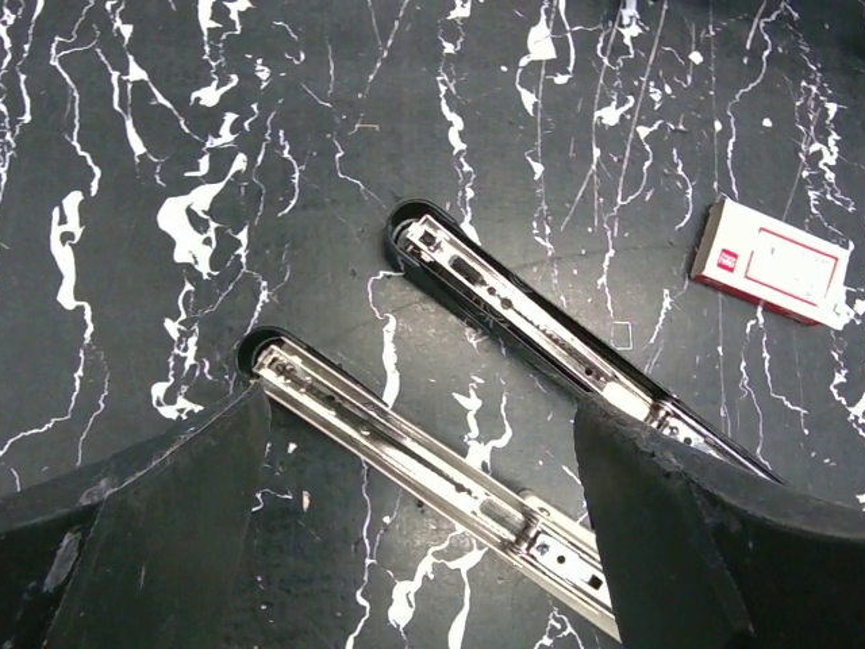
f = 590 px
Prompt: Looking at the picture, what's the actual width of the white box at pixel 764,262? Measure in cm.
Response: ~4.0 centimeters

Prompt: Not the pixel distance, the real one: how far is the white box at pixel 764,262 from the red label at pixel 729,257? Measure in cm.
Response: ~1.8 centimeters

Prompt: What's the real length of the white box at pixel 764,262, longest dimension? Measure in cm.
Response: ~7.4 centimeters

